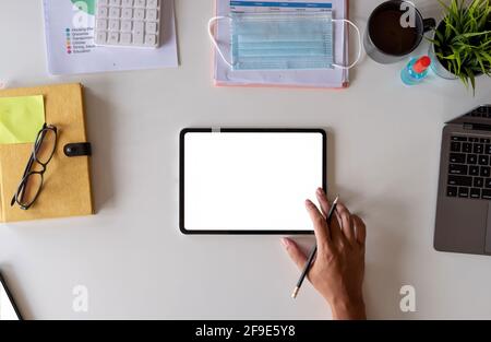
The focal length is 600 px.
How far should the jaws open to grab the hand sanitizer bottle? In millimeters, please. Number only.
35
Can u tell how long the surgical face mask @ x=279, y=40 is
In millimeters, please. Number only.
247
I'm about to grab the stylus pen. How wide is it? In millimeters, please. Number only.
8
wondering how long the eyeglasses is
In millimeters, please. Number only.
144
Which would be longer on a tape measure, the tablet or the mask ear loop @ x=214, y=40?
tablet
